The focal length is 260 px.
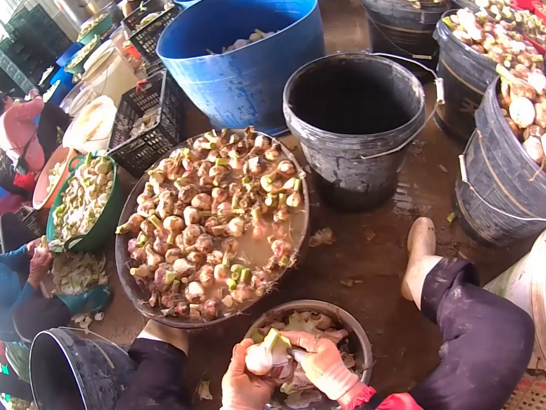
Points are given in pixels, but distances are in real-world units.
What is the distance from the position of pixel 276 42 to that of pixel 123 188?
37.89 inches

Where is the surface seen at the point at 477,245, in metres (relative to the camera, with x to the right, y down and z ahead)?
(0.634, 0.120, 0.632)

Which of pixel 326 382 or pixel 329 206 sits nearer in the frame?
pixel 326 382

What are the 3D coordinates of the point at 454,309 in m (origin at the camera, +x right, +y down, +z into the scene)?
(0.286, 0.163, 0.319)

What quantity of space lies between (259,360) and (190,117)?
46.94 inches

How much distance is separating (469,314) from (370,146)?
1.125 feet

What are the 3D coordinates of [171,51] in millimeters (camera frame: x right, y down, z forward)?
(-438, -657, 928)

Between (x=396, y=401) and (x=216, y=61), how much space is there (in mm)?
874

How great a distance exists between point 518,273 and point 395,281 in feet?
1.18

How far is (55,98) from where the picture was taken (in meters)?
2.01

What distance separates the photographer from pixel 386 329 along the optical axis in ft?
2.01

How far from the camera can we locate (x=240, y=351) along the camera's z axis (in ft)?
1.33

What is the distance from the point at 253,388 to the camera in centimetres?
36.1

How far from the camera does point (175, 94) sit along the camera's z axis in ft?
3.84

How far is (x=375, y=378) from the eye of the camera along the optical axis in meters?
0.55

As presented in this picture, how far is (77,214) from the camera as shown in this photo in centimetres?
103.8

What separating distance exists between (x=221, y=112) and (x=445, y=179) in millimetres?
825

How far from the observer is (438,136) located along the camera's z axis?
817 millimetres

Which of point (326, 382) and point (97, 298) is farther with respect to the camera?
point (97, 298)

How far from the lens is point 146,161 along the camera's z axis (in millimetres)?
1093
